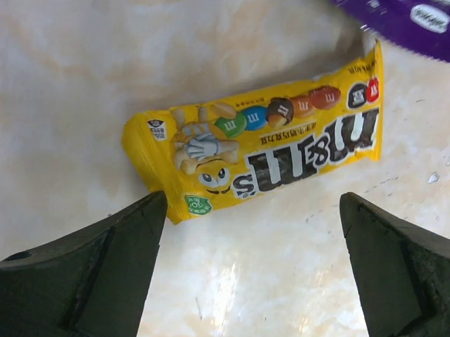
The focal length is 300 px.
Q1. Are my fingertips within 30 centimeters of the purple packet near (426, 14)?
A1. yes

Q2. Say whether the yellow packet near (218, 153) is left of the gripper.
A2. yes

